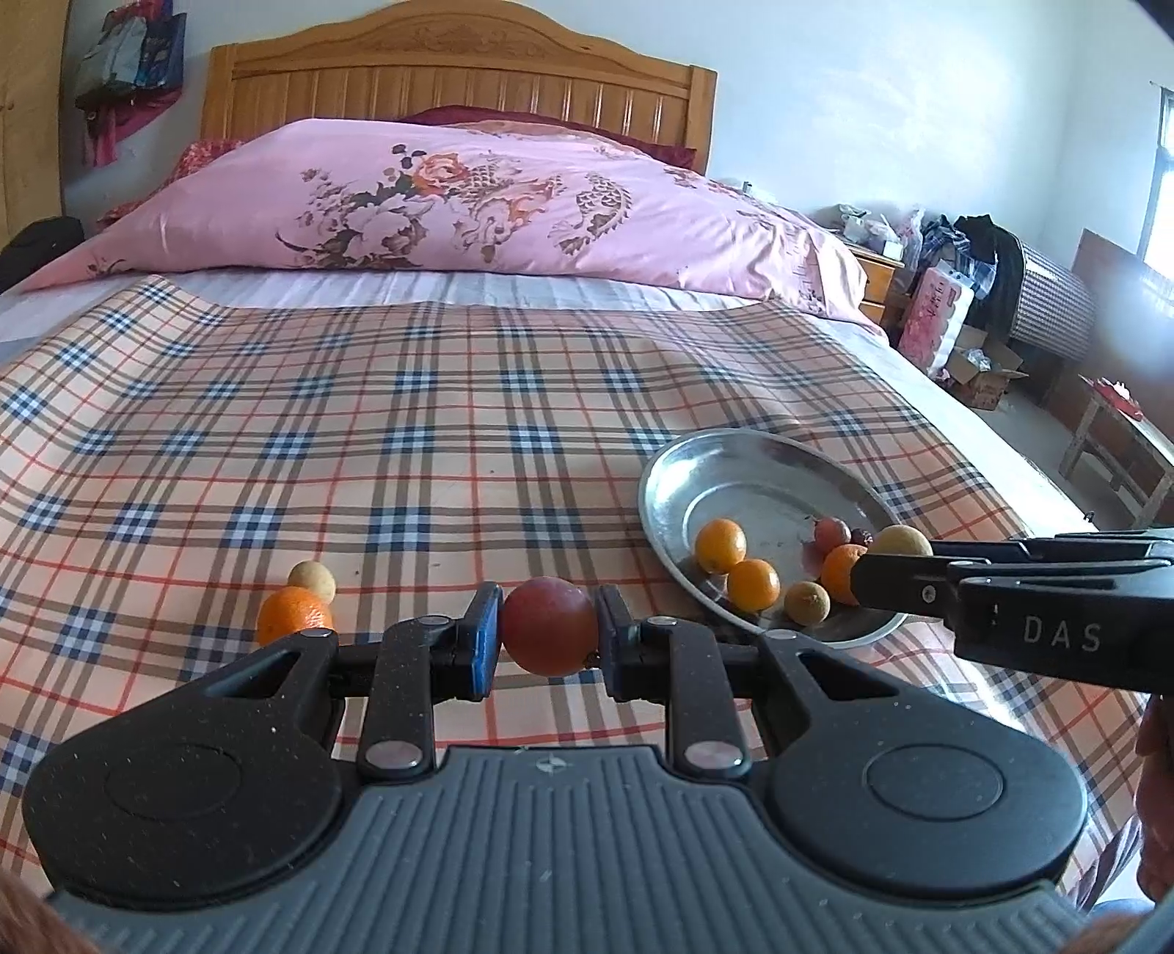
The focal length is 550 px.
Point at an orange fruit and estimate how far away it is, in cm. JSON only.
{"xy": [287, 610], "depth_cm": 23.4}
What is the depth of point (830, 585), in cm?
32.1
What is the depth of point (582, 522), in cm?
36.3
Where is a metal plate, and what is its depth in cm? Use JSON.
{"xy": [764, 481], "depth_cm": 41.9}
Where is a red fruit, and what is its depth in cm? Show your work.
Position in the image: (548, 627)
Opposite edges: (548, 577), (548, 676)
Apparent span = 676 - 577 = 99 px
Actual span ≈ 2.6 cm
Depth = focal length · actual span / apparent span = 550 · 2.6 / 99 = 14.4 cm
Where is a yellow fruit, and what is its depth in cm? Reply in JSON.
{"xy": [752, 584], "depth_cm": 30.3}
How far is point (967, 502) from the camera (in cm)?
38.2
